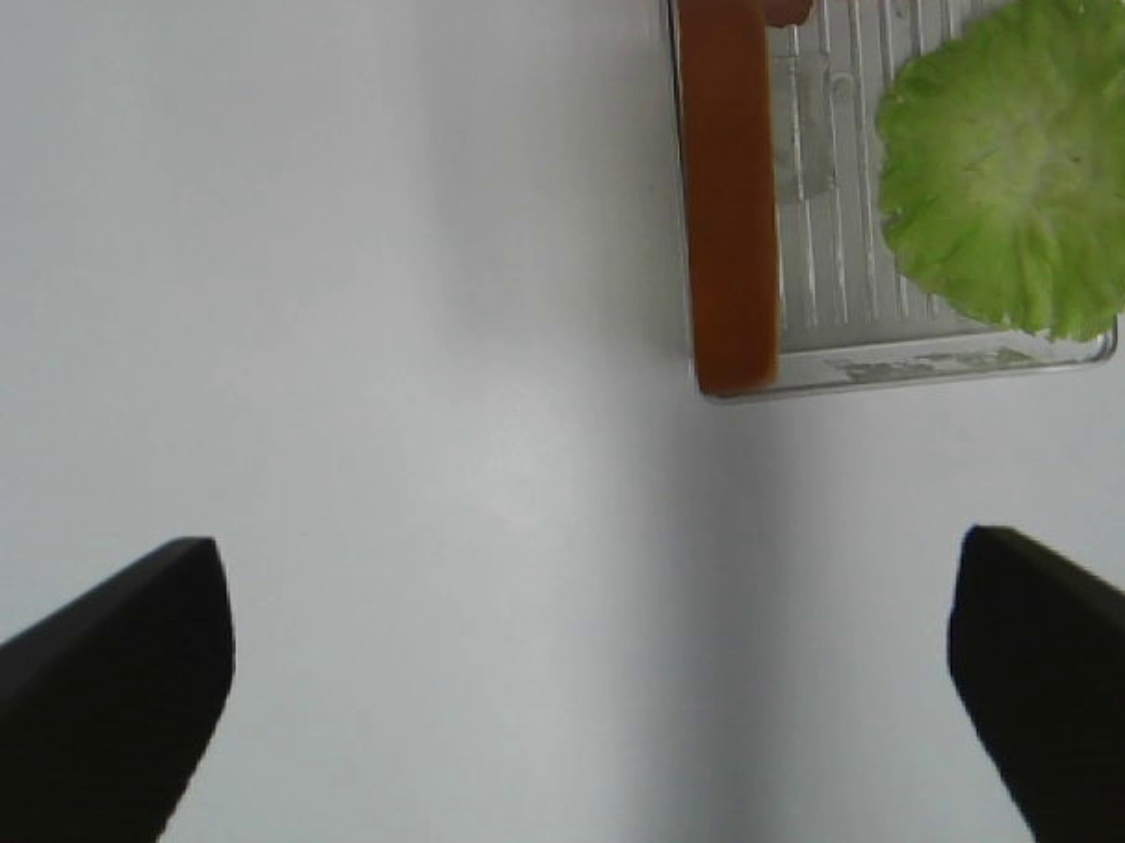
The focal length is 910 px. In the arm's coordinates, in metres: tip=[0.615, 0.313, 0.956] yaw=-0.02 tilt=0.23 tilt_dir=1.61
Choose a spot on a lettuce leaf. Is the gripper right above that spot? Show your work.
Lettuce leaf: at (1029, 132)
Going straight down, the gripper lands at: (586, 364)
Gap right in the picture ≈ 0.148 m
Gap up in the picture ≈ 0.085 m
Picture right, in the arm's axes = (cos(yaw), sin(yaw)) = (cos(-0.02), sin(-0.02)) = (1.000, -0.020)
Picture up, in the arm's axes = (-sin(yaw), cos(yaw)) = (0.020, 1.000)
Move = gap right × picture right + gap up × picture up = 0.148 × (1.000, -0.020) + 0.085 × (0.020, 1.000) = (0.150, 0.082) m
Goal = tip + move = (0.615, 0.313) + (0.150, 0.082) = (0.765, 0.395) m
Distance to move = √(0.150² + 0.082²) = 0.171 m
Lined up (within 0.02 m)? 0.171 ≥ 0.02, so no
